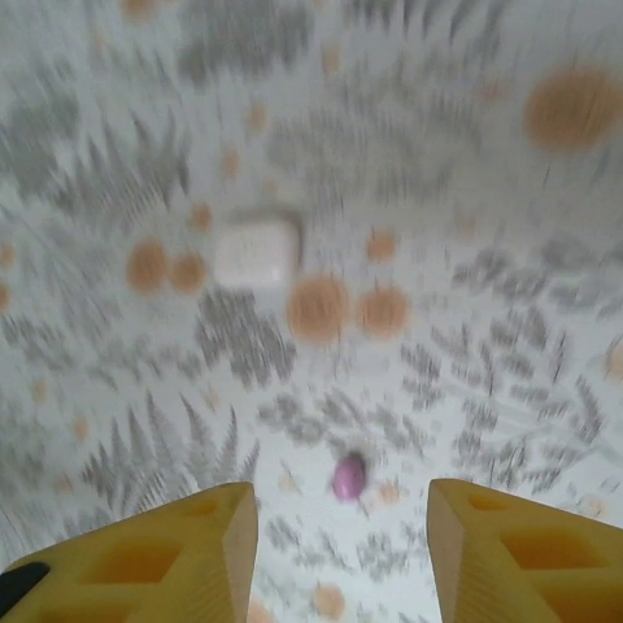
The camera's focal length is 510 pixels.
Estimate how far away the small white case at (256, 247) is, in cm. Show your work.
Physical size ≈ 4.2 cm
Edges: (256, 218), (256, 287)
Size in pixels = 287 - 218 = 69 px
Depth = focal length * physical size / size in pixels = 510 * 4.2 / 69 = 31.0 cm
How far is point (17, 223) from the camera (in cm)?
44.9
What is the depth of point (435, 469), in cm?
26.1
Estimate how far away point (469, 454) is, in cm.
25.5
